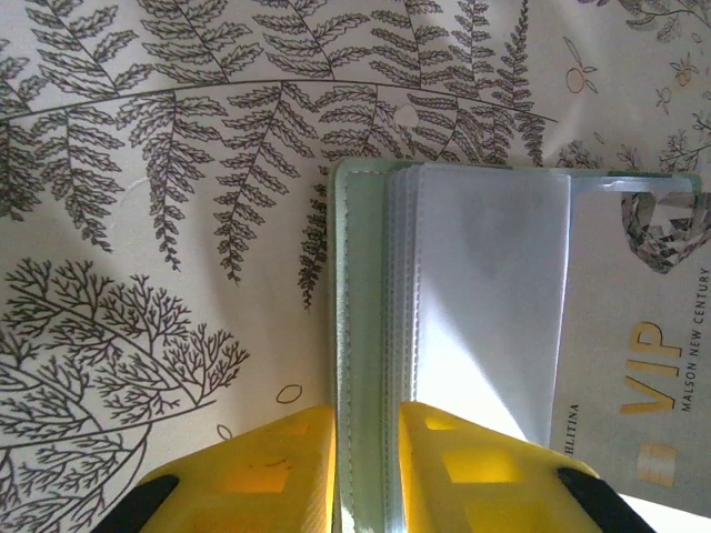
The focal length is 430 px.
What's the camera depth reading for the surface at column 266, row 214? Use a full sentence.

The surface at column 266, row 214 has a depth from the camera of 9.7 centimetres.

Distance of the surface at column 627, row 310 from the lens? Use a full sentence.

The surface at column 627, row 310 lies at roughly 11.3 centimetres from the camera.

Identify whichever of the surface at column 436, row 446 and the silver VIP card at column 639, row 379 lies farther from the camera. Use a full sentence.

Between the surface at column 436, row 446 and the silver VIP card at column 639, row 379, the one lying at greater depth is the silver VIP card at column 639, row 379.

Please determine how far apart the surface at column 616, row 472 and the silver VIP card at column 639, row 379 are. Use a full sentence.

The Euclidean distance from the surface at column 616, row 472 to the silver VIP card at column 639, row 379 measures 2.6 centimetres.

From this vantage point, how far off is the surface at column 318, row 463? Use a full sentence.

Looking through the camera, the surface at column 318, row 463 is about 6.7 centimetres away.

What is the depth value of the surface at column 616, row 472? Use a full sentence.

As far as I can tell, the surface at column 616, row 472 is 11.5 centimetres from the camera.

How far apart are the surface at column 436, row 446 and the surface at column 318, row 463 in real space, point to point? Use a full sentence.

Measured in 3D, the distance from the surface at column 436, row 446 to the surface at column 318, row 463 is 1.9 centimetres.

what is distance of the surface at column 502, row 18 to the camera
Use a full sentence.

The camera's distance to the surface at column 502, row 18 comes out to 12.4 centimetres.

